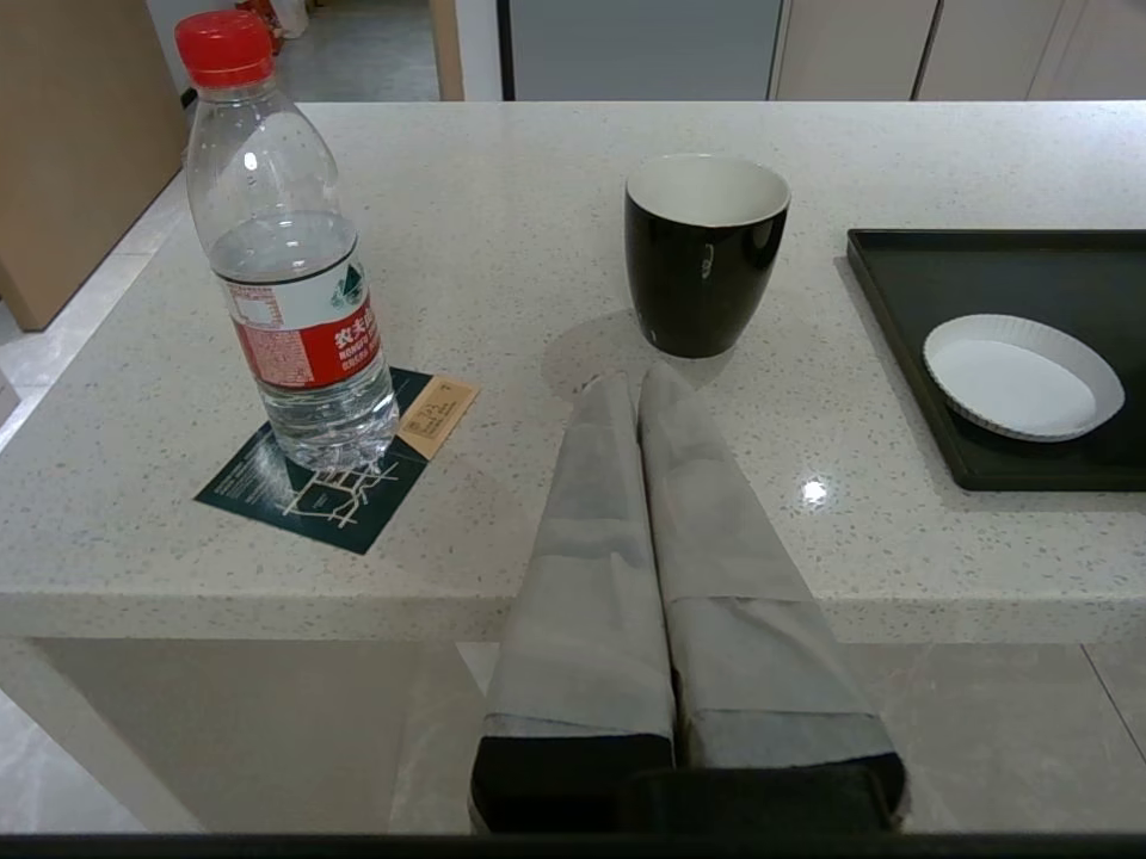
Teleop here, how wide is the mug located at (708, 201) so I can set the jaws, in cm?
8.1 centimeters
